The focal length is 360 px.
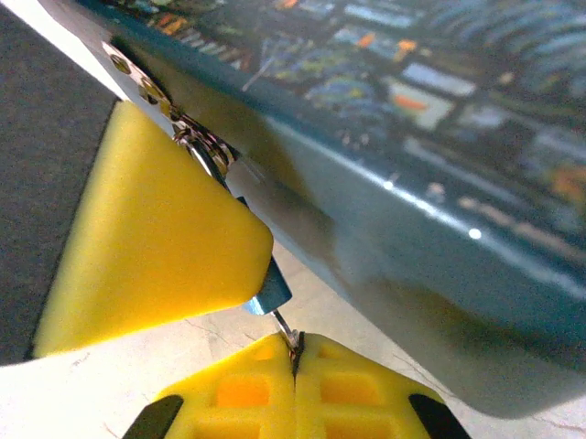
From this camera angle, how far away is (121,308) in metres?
0.049

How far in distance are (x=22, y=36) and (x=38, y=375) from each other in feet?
0.588

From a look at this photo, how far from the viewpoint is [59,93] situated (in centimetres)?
4.3

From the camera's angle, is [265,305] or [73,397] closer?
[265,305]

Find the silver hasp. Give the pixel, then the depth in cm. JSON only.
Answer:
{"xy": [203, 147], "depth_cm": 8.2}

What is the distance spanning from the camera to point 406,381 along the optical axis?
68mm

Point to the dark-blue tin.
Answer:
(439, 165)

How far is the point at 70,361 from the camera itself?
0.532 ft

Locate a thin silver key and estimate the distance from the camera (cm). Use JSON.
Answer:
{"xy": [290, 339], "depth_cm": 8.6}

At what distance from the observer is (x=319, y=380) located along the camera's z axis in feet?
0.230

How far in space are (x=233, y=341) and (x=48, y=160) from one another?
10.4 centimetres

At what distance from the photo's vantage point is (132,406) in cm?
14.0

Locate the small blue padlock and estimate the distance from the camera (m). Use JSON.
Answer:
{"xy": [267, 294], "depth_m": 0.076}

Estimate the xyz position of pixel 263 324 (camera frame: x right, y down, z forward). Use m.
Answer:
(-0.009, 0.038, 0.131)

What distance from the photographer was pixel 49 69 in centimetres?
4.2

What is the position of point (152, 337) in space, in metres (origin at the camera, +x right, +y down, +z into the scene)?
(-0.057, 0.049, 0.149)

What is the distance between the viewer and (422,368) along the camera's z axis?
0.103 metres

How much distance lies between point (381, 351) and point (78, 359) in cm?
13.5

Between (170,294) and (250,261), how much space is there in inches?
0.71

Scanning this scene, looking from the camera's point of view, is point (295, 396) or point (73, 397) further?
point (73, 397)

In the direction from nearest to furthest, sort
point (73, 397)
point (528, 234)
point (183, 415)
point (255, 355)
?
1. point (528, 234)
2. point (183, 415)
3. point (255, 355)
4. point (73, 397)
